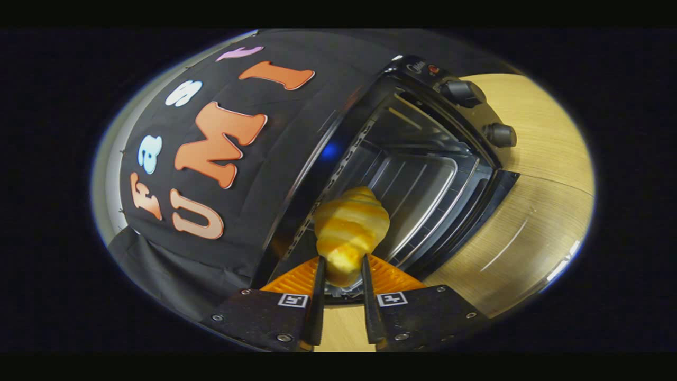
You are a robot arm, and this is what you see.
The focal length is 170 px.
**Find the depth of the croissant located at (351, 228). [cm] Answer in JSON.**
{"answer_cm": 13.7}

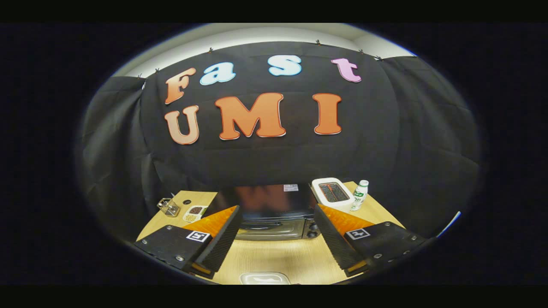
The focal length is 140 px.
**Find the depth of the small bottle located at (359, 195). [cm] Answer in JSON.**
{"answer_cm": 49.7}

